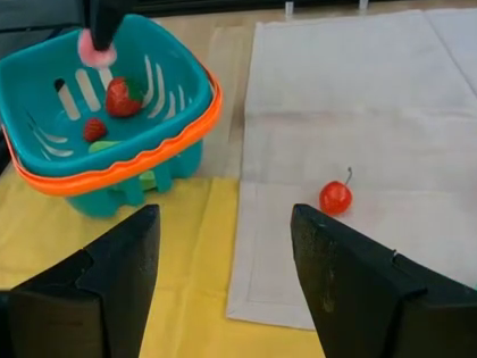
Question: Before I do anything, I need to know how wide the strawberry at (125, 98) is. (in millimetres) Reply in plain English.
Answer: About 40 millimetres across.

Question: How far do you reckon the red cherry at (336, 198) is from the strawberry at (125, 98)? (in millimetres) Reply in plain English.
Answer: I get 241 millimetres.

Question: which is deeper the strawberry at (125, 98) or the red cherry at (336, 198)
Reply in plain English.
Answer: Looks like the strawberry.

